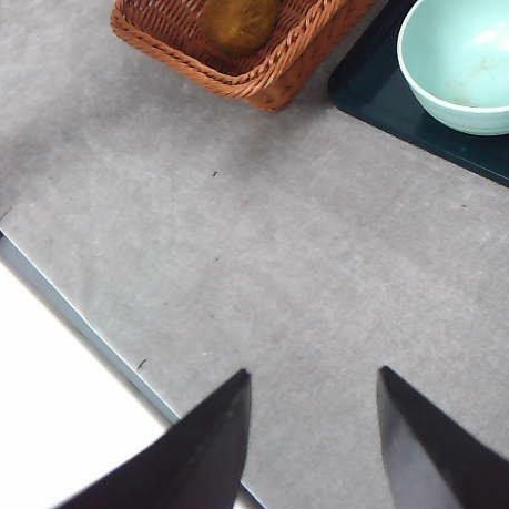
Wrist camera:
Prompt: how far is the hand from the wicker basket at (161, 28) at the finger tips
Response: Around 0.429 m, I'd say.

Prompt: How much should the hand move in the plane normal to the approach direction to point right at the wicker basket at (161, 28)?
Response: The gripper should go 0.135 m left and 0.107 m up.

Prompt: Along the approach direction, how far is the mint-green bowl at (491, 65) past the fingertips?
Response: Something like 0.279 m.

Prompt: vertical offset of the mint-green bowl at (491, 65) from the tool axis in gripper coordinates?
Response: It's 0.075 m up.

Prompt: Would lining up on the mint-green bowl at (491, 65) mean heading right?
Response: Yes.

